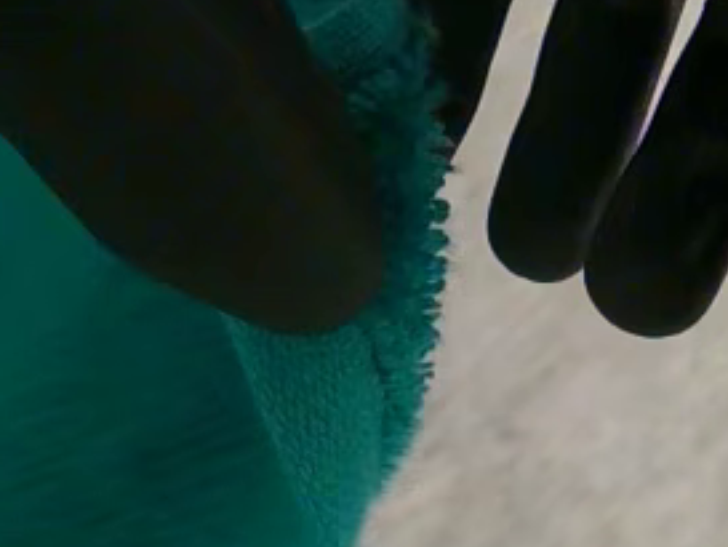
Report the depth value at the spot at pixel column 612, row 457. (in mm) 622 millimetres
Could you estimate how far the spot at pixel column 489, row 310 is from the camera, in mm? 640 millimetres
Based on this photo, what's the distance between the spot at pixel column 489, row 310 and the spot at pixel column 446, row 398, in mm? 62 millimetres
Depth reading at the spot at pixel column 468, row 268, in mm? 647 millimetres
